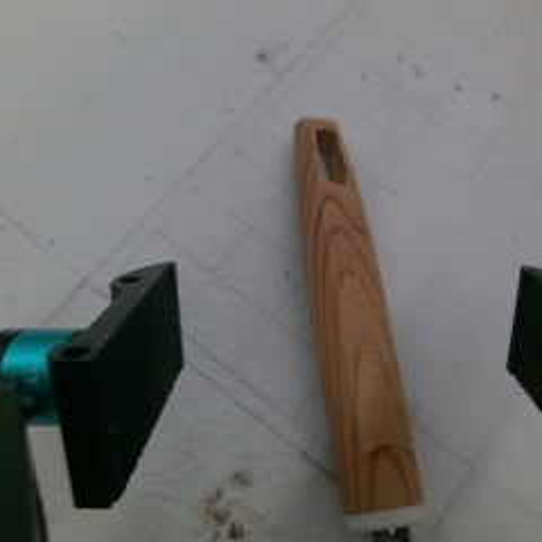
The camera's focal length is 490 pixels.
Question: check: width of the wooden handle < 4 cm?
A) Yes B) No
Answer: A)

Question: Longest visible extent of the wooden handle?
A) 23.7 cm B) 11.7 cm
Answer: B)

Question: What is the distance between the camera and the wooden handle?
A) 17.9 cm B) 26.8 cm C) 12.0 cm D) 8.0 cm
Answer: C)

